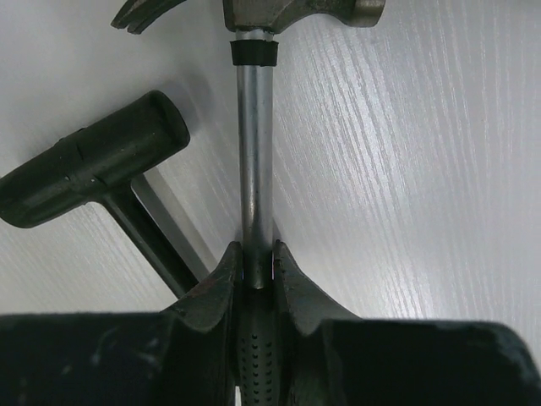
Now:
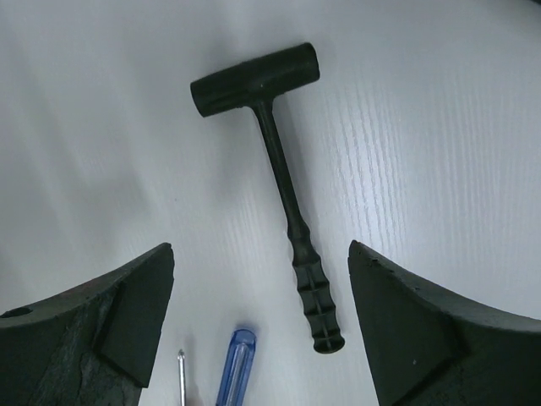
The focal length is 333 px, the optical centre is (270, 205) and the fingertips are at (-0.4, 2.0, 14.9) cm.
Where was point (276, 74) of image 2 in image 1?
[108, 160]
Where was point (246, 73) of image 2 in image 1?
[62, 165]
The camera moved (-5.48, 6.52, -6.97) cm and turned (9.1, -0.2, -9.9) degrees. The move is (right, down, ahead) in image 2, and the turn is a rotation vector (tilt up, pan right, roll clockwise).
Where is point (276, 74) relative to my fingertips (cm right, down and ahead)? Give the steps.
Same point in image 1: (108, 160)
Lens distortion: small
With the camera's turn undone = (108, 160) rotated by (-9.1, 0.2, 9.9) degrees = (117, 186)
Disparity in x = 117 - 276 = -159 px
Pixels from centre = 117 - 270 = -153 px
Depth = (focal length × move right - pixels from centre × move ahead) / disparity = (333 × (-5.48) - (-153) × (-6.97)) / (-159) = (-1824.84 - 1066.41) / (-159) = -2891.25 / (-159) = 18.2 cm
Right of the camera = (x - centre x) × depth / focal length = (276 - 270) × 18.2 / 333 = 0.3 cm
Down from the camera = (y - centre y) × depth / focal length = (74 - 205) × 18.2 / 333 = -7.2 cm
From the fingertips = (right, down, depth) - fingertips = (0.3, -7.2, 18.2) - (-0.4, 2.0, 14.9) = (0.7, -9.2, 3.3) cm
Would the fingertips close on that exact spot? no
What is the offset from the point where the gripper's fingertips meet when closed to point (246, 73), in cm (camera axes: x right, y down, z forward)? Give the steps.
Same point in image 1: (62, 165)
Lens distortion: small
With the camera's turn undone = (62, 165) rotated by (-9.1, 0.2, 9.9) degrees = (72, 183)
Disparity in x = 72 - 246 = -174 px
Pixels from centre = 72 - 270 = -198 px
Depth = (focal length × move right - pixels from centre × move ahead) / disparity = (333 × (-5.48) - (-198) × (-6.97)) / (-174) = (-1824.84 - 1380.06) / (-174) = -3204.9 / (-174) = 18.4 cm
Right of the camera = (x - centre x) × depth / focal length = (246 - 270) × 18.4 / 333 = -1.3 cm
Down from the camera = (y - centre y) × depth / focal length = (73 - 205) × 18.4 / 333 = -7.3 cm
From the fingertips = (right, down, depth) - fingertips = (-1.3, -7.3, 18.4) - (-0.4, 2.0, 14.9) = (-0.9, -9.3, 3.5) cm
Would the fingertips close on that exact spot? no
